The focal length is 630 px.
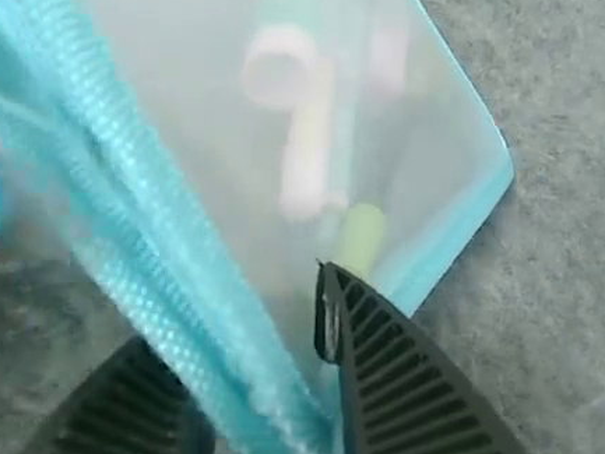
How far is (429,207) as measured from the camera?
0.720 feet

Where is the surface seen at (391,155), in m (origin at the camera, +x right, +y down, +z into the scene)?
(0.032, -0.025, 0.220)

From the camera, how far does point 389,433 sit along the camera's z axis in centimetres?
9.2

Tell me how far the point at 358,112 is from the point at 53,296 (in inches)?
4.63

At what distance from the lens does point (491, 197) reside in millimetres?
238

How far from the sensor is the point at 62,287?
8.02 inches

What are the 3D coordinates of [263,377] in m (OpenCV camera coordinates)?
(-0.006, 0.023, 0.098)

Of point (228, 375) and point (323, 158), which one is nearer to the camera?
point (228, 375)

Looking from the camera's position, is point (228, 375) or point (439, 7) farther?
point (439, 7)

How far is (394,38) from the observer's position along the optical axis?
0.783 ft

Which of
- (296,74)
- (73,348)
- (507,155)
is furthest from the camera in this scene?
(507,155)

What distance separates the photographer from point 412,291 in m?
0.214

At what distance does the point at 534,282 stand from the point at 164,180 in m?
0.185

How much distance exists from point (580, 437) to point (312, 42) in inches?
6.73

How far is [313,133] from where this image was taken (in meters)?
0.218

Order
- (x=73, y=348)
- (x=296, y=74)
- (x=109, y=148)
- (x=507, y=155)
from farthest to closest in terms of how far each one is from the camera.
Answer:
(x=507, y=155), (x=296, y=74), (x=73, y=348), (x=109, y=148)

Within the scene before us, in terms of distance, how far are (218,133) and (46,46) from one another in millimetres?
128

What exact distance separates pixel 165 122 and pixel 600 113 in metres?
0.188

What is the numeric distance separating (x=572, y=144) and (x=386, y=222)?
105mm

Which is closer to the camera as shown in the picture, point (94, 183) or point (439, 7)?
point (94, 183)

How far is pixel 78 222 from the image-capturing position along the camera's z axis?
0.090 m

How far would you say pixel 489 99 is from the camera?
0.856 ft

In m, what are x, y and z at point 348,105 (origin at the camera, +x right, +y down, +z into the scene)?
(0.017, -0.044, 0.223)
